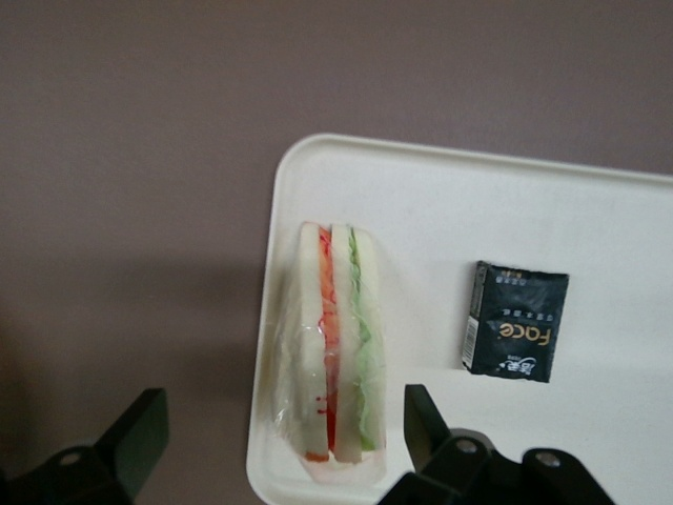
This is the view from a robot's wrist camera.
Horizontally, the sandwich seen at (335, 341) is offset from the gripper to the right.
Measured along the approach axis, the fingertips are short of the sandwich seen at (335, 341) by 2 inches.
